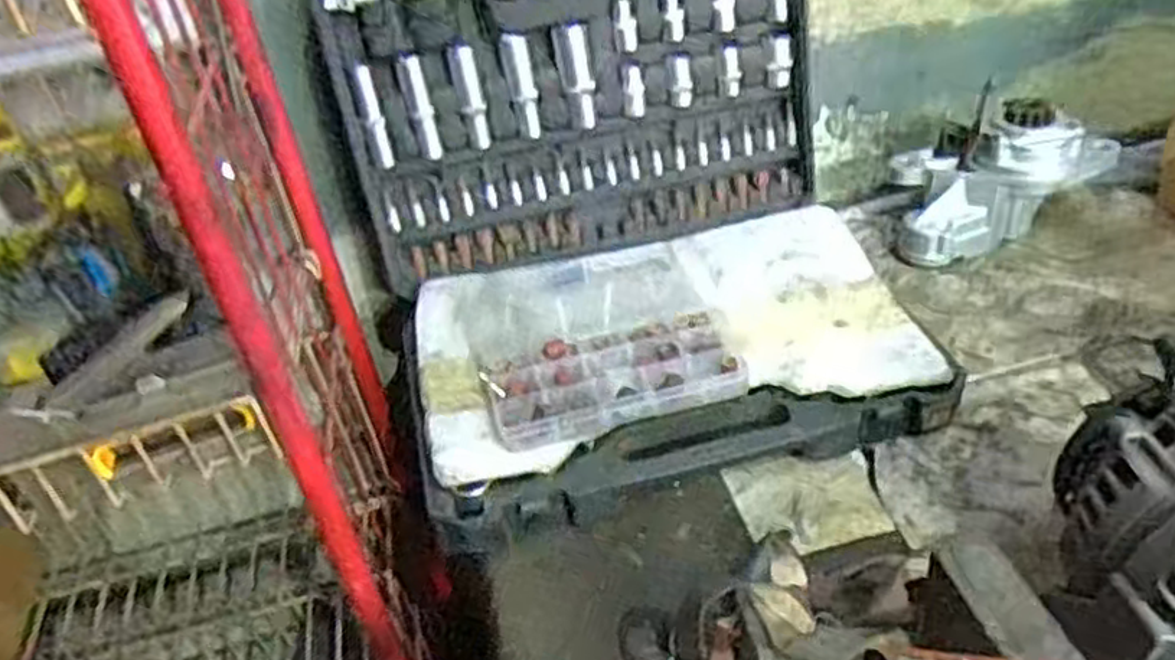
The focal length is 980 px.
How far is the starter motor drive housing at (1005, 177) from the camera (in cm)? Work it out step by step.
Edges: (895, 255), (1074, 119)
True span ~ 20.1 cm
Span in the image = sqrt((1074 - 895)**2 + (255 - 119)**2) = 225 px
Depth = focal length * true span / span in the image = 980 * 20.1 / 225 = 87.5 cm
